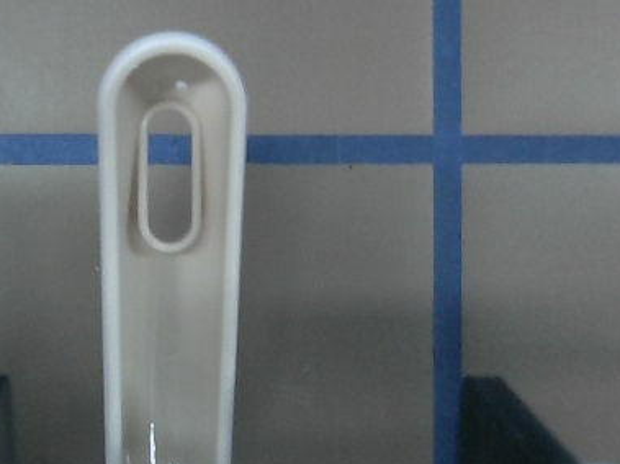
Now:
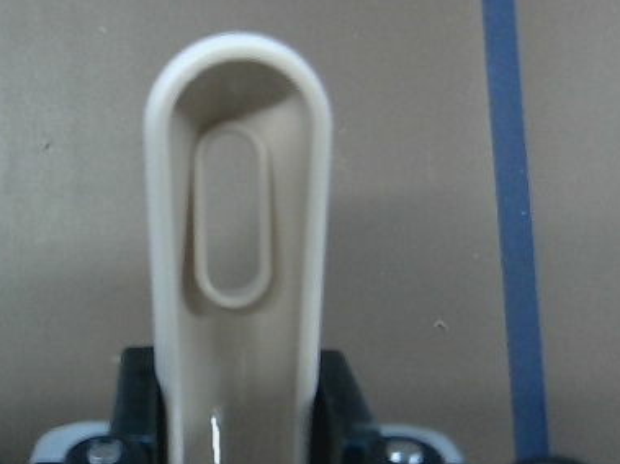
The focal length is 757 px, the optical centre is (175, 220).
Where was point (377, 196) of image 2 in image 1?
[334, 429]
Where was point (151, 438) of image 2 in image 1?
on the gripper
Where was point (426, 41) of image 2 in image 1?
[384, 292]
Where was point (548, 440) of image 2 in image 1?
out of view
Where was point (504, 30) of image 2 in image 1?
[452, 284]
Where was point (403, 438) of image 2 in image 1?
on the gripper
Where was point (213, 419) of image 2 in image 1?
out of view
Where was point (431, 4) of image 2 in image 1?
[391, 258]
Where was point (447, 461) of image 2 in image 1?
on the gripper
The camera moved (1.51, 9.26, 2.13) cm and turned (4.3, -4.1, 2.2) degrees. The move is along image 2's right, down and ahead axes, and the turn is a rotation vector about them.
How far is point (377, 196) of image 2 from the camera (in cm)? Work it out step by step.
Same point in image 1: (334, 429)
Lens distortion: small
With the camera's turn undone = (334, 429) rotated by (-4.3, 4.1, -2.2) degrees = (406, 488)
Disparity in y = 488 - 196 = 292 px
Pixels from centre = 488 - 220 = 268 px
Depth = (focal length * move down - pixels from centre * move ahead) / disparity = (757 * 9.26 - 268 * 2.13) / 292 = (7009.82 - 570.84) / 292 = 6438.98 / 292 = 22.1 cm
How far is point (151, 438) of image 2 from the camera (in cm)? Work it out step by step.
Same point in image 1: it moves with the camera, so can't triangulate
Depth by eye ≈ 11.8 cm
